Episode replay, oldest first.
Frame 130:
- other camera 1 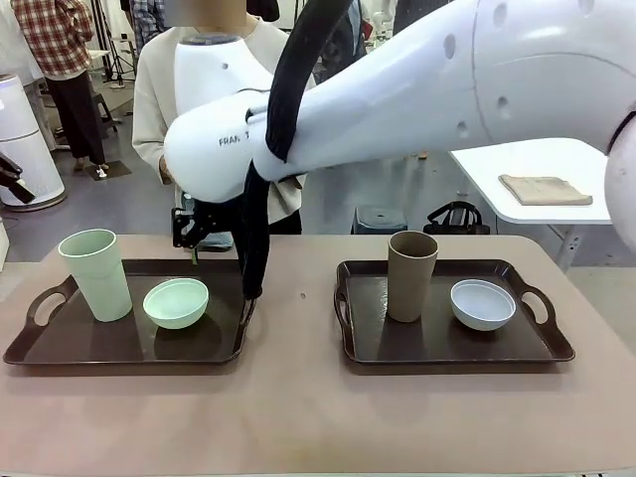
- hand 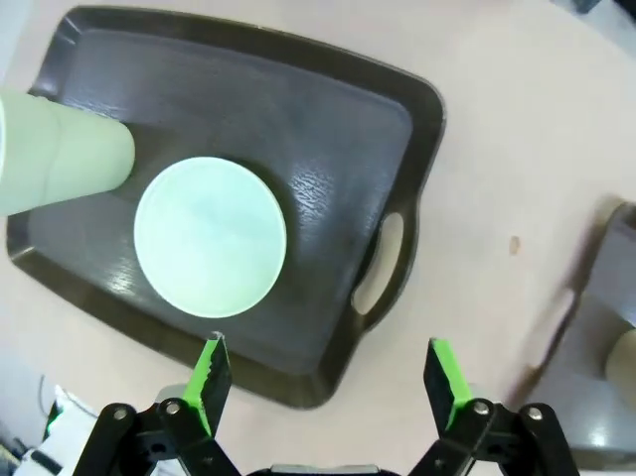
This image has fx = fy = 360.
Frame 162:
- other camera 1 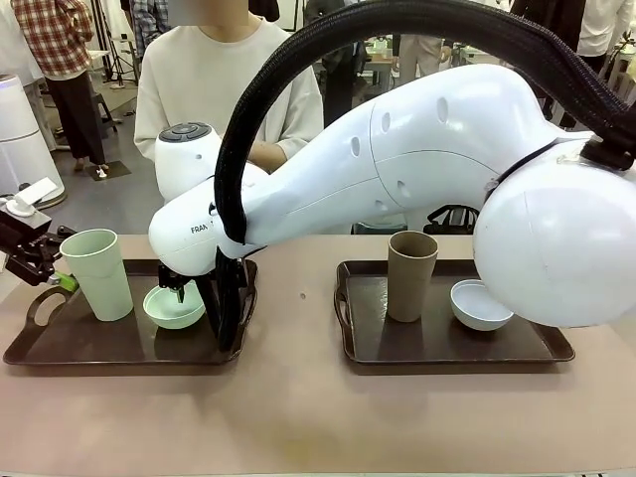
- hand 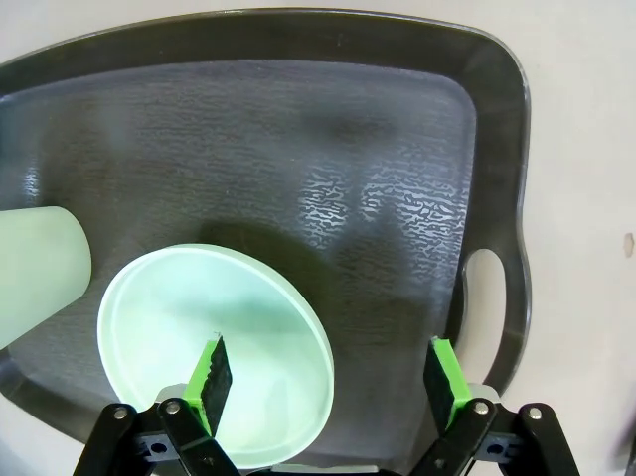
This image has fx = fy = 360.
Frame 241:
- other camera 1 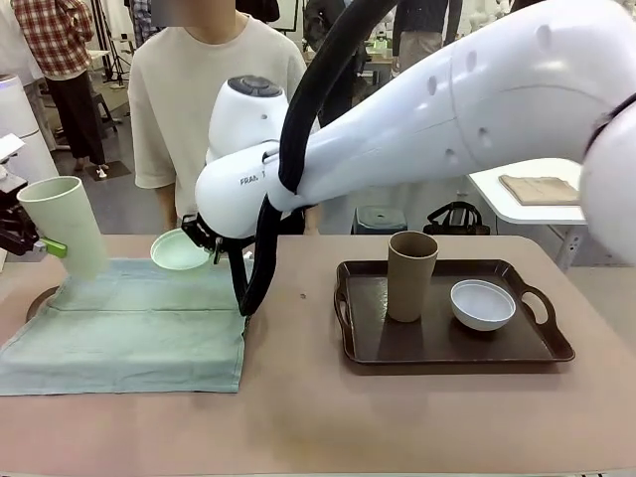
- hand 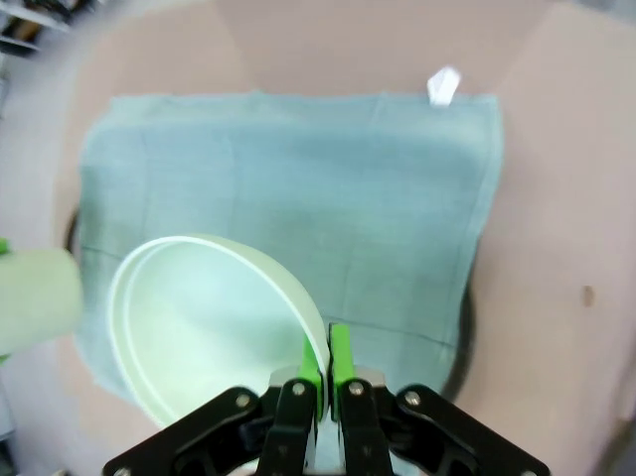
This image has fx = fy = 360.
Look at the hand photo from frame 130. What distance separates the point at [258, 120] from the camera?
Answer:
275 mm
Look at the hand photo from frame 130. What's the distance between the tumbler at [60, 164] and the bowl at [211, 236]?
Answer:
117 mm
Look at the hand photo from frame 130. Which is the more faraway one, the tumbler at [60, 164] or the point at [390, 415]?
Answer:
the point at [390, 415]
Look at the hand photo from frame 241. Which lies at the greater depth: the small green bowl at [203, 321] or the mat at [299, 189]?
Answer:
the mat
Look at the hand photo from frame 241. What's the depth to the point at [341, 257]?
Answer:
267 mm
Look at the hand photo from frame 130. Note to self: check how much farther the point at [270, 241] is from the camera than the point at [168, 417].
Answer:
150 mm
